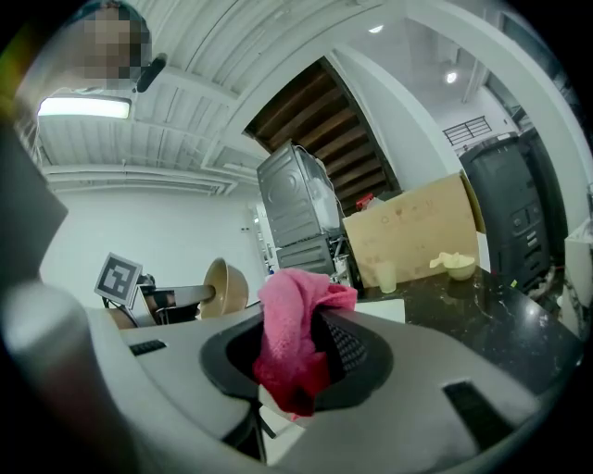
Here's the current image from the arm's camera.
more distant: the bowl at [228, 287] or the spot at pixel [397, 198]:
the spot at pixel [397, 198]
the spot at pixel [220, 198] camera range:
8ft
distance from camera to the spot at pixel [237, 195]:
9ft
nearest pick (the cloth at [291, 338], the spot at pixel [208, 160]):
the cloth at [291, 338]
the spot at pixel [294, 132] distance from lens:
5ft
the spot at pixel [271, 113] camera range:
5ft
